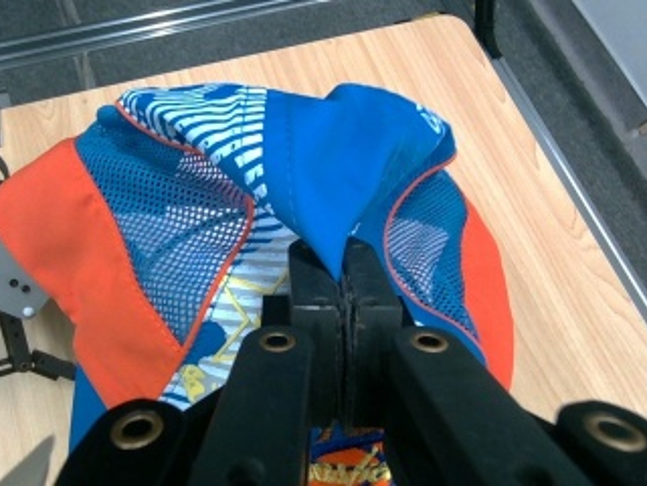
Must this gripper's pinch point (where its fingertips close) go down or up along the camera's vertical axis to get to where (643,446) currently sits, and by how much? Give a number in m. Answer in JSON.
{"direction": "down", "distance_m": 0.018}

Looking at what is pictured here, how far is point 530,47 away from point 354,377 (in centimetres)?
158.9

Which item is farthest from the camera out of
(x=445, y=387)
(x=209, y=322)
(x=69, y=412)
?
(x=69, y=412)

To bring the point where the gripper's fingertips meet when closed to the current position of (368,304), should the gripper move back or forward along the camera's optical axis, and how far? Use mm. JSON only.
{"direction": "back", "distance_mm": 33}

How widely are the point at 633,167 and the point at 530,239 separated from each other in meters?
1.111

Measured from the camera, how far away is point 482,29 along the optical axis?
1.283 m

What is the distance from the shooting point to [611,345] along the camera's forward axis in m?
0.426

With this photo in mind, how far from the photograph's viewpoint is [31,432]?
1.020ft

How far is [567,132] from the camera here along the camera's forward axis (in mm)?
1308

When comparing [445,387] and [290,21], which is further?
[290,21]

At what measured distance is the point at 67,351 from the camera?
33.0 centimetres

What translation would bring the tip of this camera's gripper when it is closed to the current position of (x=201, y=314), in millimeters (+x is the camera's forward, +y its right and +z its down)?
(15, -36, 15)

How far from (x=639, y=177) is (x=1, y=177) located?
1.503m

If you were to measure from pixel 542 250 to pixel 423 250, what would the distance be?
0.355 meters

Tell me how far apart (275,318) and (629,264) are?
136.9 centimetres

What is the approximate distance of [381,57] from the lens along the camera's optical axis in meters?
0.495

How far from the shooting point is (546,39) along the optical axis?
142.1 centimetres

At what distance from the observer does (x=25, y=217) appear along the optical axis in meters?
0.150

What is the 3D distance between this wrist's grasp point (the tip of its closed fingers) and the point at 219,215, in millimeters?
37

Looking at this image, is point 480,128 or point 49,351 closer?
point 49,351

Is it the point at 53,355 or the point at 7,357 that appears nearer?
the point at 7,357

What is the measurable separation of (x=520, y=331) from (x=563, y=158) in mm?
1010

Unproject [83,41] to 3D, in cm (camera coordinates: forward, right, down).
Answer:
(111.9, -63.9, -53.7)

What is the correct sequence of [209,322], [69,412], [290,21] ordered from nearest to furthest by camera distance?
1. [209,322]
2. [69,412]
3. [290,21]

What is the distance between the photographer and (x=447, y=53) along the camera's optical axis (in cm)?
51.6

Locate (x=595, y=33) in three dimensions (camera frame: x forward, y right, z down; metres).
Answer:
(1.343, 0.793, -0.614)

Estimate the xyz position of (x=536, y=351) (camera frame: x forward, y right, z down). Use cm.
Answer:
(40.9, 19.1, 9.7)
